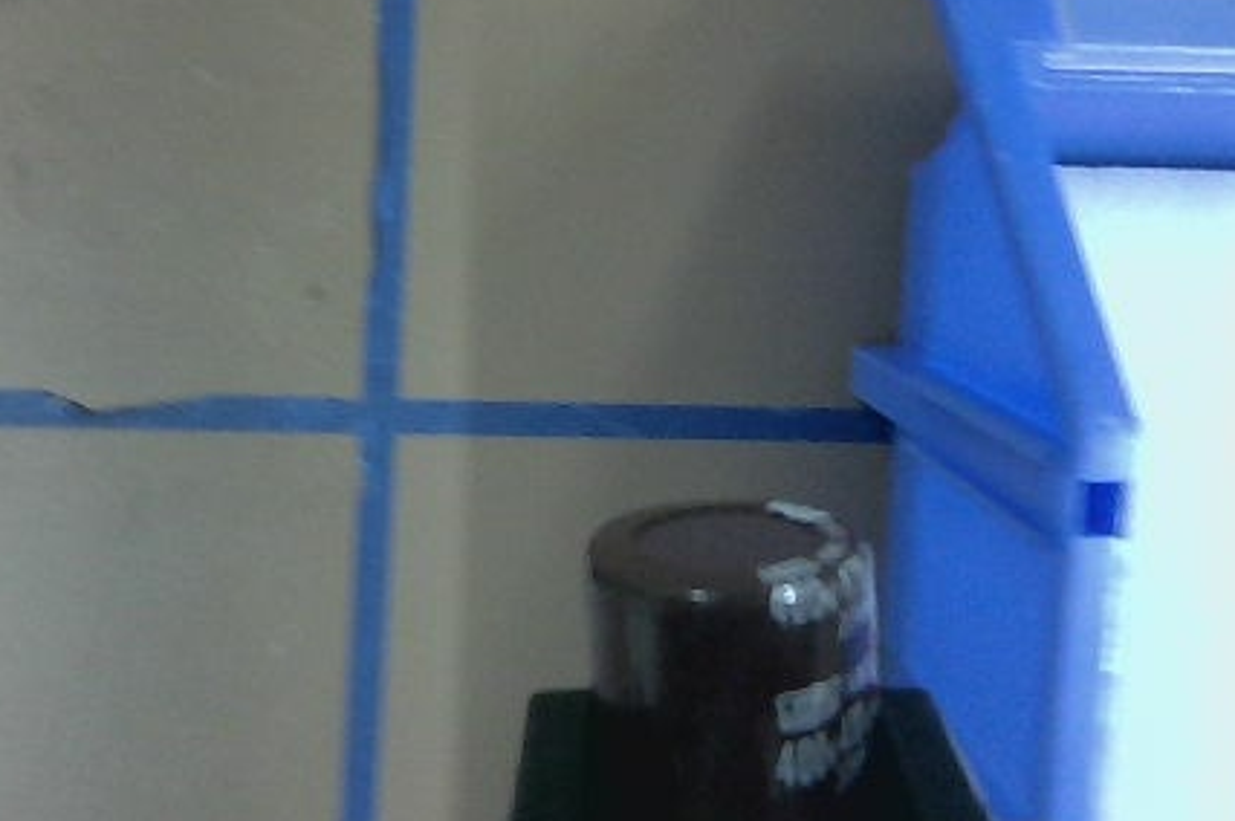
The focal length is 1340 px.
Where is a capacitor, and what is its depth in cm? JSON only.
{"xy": [733, 608], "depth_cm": 12.9}
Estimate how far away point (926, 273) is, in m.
0.36
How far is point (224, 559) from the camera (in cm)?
35.8
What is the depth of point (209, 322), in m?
0.35
